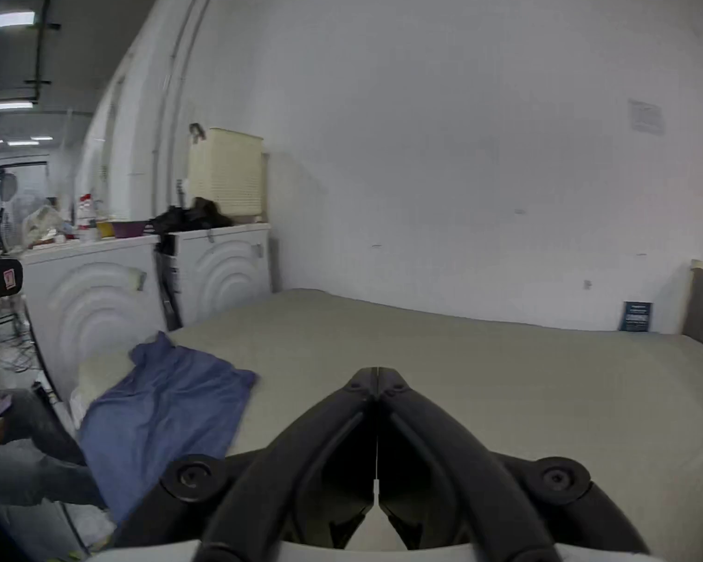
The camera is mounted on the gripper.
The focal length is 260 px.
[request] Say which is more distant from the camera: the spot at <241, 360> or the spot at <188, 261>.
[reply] I'd go with the spot at <188, 261>.
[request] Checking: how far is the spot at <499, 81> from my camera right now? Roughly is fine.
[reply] The depth is 78 centimeters.
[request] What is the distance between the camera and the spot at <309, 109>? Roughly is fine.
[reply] I'd estimate 124 centimeters.
